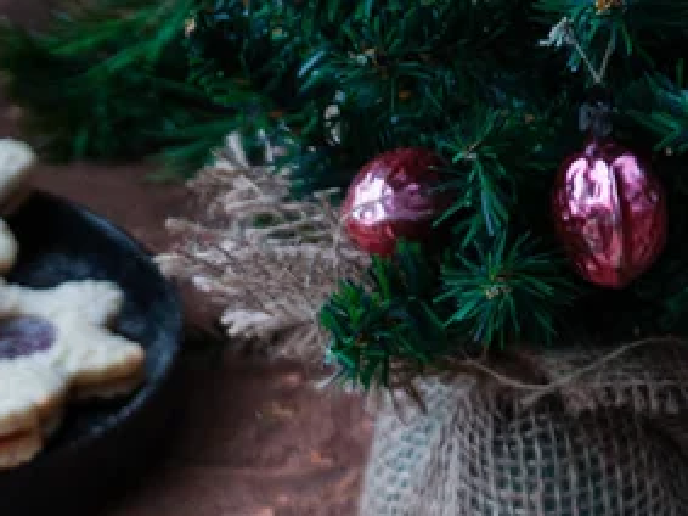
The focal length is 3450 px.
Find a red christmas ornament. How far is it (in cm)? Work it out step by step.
Position in the image: (611, 212)
Endpoints: (599, 142), (621, 288)
Apparent size = √((621 − 599)² + (288 − 142)²) = 148 px
Actual size ≈ 3.7 cm
Depth = focal length × actual size / apparent size = 3450 × 3.7 / 148 = 86.2 cm
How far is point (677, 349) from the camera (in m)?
0.928
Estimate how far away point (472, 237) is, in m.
0.893
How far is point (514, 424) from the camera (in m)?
0.974
